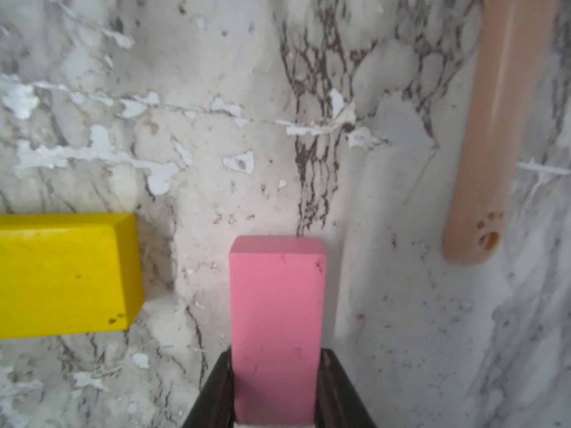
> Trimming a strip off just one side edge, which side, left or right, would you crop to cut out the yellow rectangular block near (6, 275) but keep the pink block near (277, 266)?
Left
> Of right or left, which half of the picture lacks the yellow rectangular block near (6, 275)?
Right
